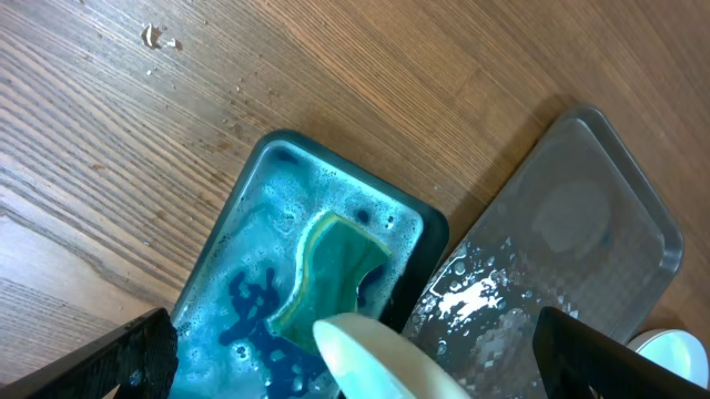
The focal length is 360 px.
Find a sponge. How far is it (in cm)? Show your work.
Pixel: (344, 253)
Endpoints: (289, 339), (357, 228)
Size in pixels = √((357 − 289)² + (339 − 228)²) = 130 px
Physical size ≈ 12.0 cm
Depth = focal length × physical size / size in pixels = 360 × 12.0 / 130 = 33.2 cm
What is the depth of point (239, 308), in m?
0.313
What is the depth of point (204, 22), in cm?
27.5
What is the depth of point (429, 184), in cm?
35.5
